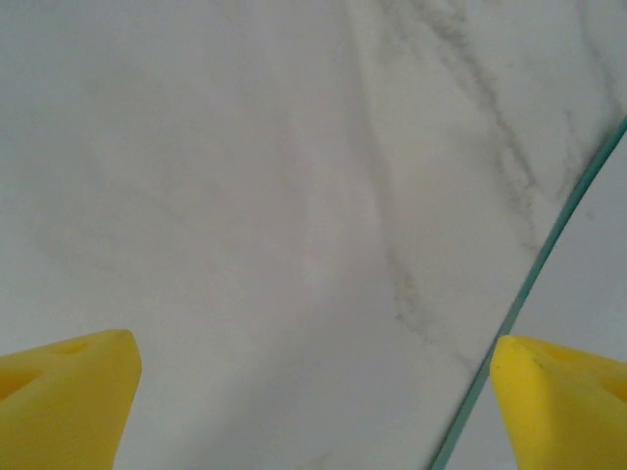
what's the forward distance to the sheet at (597, 246) from the fingertips along the gripper's pointing direction
A) 64 millimeters
B) 137 millimeters

B

For the next grasp on the sheet at (597, 246), shift left or shift right?
A) left
B) right

B

